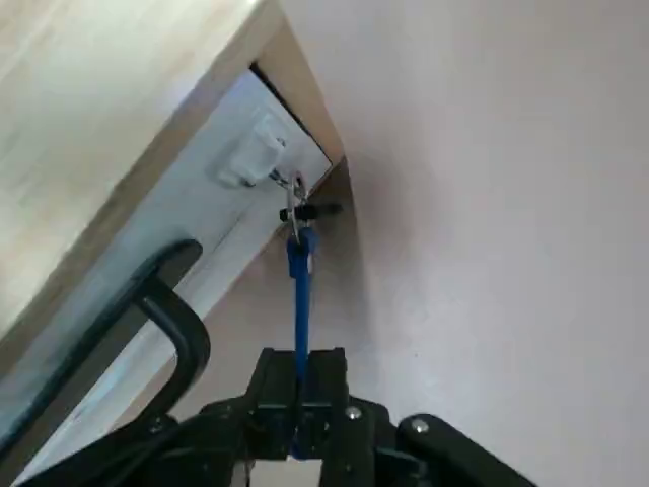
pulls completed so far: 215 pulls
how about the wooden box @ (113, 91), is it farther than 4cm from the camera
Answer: yes
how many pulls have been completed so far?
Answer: 215 pulls
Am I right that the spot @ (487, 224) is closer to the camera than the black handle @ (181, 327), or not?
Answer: no
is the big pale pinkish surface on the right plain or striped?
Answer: plain
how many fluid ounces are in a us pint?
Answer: there are 16 fluid ounces in a us pint.
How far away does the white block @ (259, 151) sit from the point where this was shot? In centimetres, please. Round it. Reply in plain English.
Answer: Estimated at 12cm.
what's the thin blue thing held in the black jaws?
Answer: a blue strap
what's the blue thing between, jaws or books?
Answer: jaws
